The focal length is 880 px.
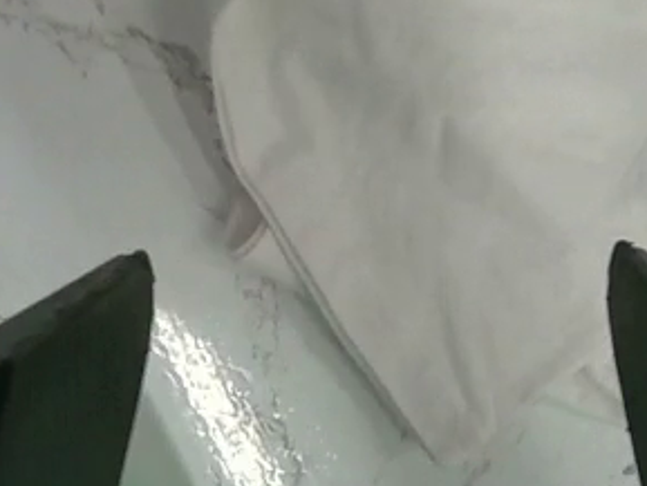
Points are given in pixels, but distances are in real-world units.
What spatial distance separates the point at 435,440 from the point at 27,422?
0.24 metres

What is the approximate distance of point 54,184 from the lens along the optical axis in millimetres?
279

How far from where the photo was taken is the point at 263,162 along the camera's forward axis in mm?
289

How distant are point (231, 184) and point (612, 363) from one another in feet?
0.52

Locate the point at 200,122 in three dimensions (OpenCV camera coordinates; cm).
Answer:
(-3.9, -3.9, 28.2)

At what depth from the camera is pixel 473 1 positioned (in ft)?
0.95

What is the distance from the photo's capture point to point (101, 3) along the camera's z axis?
269 millimetres

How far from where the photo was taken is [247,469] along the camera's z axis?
0.31 metres

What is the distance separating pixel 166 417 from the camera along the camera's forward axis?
0.30m

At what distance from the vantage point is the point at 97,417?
12.2cm

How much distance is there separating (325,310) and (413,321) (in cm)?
3.2

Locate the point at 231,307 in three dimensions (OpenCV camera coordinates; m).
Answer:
(-0.030, 0.021, 0.298)

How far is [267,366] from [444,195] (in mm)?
84

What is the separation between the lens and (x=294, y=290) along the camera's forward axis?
301 millimetres

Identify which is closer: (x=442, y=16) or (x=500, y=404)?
(x=442, y=16)

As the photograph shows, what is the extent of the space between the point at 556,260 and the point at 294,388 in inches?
4.09

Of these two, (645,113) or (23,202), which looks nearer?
(23,202)

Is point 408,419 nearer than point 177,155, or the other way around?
point 177,155

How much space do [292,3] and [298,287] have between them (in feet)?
0.31

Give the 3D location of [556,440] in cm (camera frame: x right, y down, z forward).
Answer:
(8.8, 7.4, 33.3)

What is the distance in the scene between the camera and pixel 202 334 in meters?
0.30
